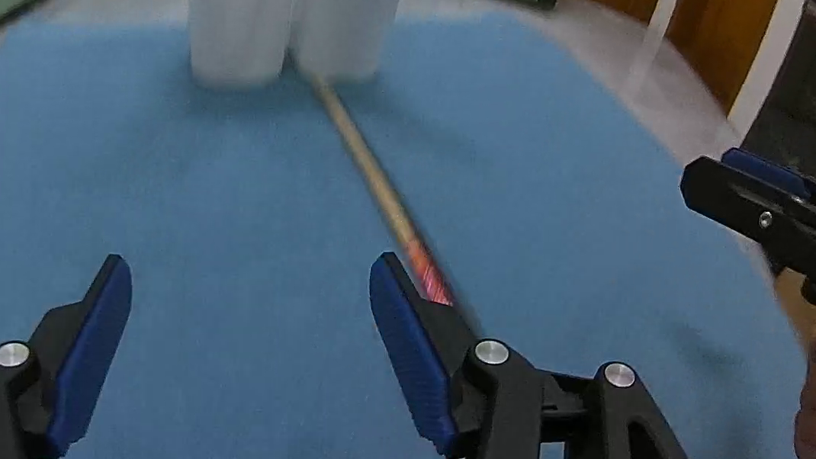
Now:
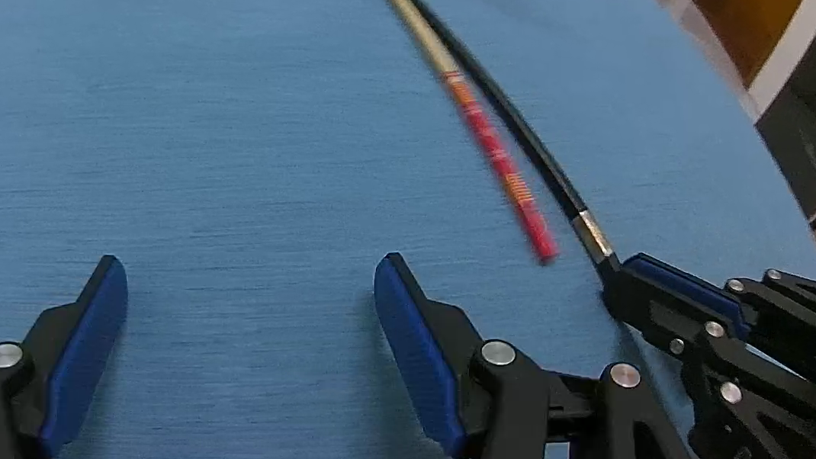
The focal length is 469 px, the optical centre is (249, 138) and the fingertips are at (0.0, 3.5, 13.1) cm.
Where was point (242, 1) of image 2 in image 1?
[214, 185]
